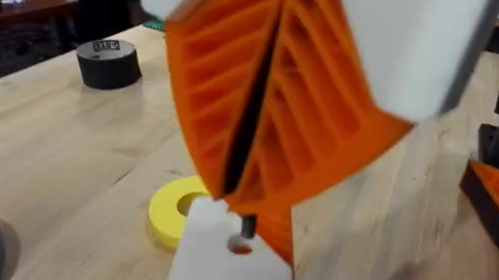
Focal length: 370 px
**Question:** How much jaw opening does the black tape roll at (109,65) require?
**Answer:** The true width of the black tape roll at (109,65) is 8.3 centimetres.

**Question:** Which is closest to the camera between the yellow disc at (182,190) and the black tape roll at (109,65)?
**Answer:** Checking the yellow disc at (182,190) against the black tape roll at (109,65), the one with less depth is the yellow disc.

